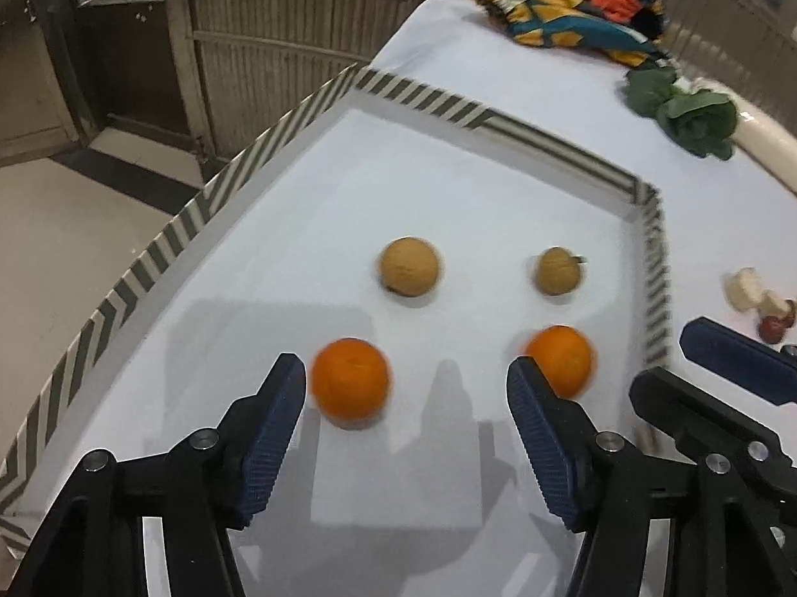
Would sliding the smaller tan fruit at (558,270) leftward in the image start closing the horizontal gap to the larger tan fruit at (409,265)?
yes

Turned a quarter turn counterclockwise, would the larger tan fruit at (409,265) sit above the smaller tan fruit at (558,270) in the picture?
no

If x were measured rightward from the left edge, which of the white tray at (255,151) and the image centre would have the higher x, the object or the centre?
the centre

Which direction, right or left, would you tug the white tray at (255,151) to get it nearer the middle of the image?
right

